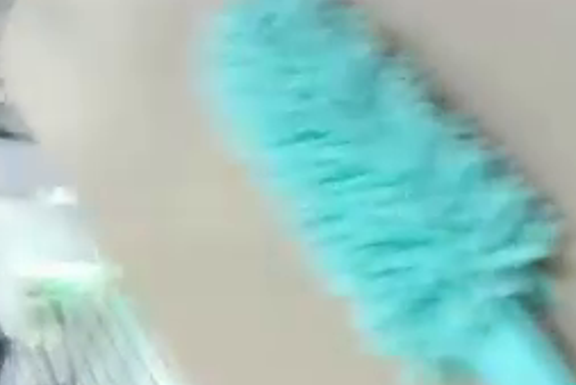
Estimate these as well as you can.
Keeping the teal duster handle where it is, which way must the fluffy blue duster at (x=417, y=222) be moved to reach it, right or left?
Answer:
Right.
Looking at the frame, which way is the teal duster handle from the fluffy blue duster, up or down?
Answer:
Down.
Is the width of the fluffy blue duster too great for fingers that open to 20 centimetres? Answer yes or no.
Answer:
No.
